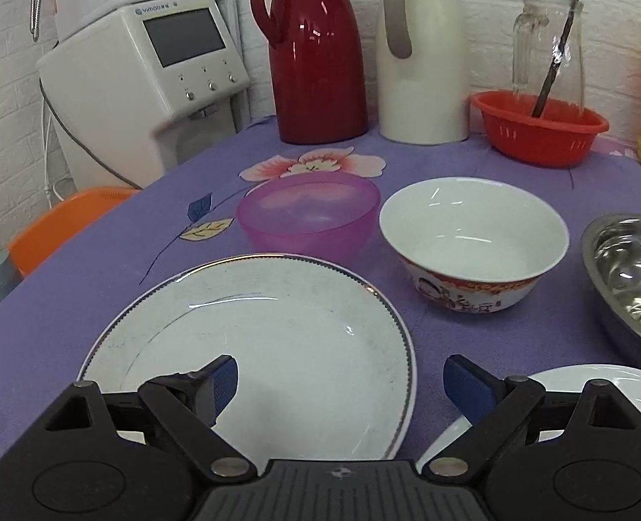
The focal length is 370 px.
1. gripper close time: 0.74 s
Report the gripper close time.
The gripper close time is 0.74 s.
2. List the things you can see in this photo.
There are two white plates, a translucent pink bowl, a white bowl, a metal bowl, a red basket with a glass jar, a red jug, a white jug, a white machine with a screen, something orange and a purple flowered cloth.
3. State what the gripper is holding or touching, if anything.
The gripper's jaws are open and it isn't holding anything.
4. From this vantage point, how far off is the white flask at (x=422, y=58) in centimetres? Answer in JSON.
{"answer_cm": 38}
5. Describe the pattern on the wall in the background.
A white brick pattern
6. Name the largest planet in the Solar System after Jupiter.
Saturn
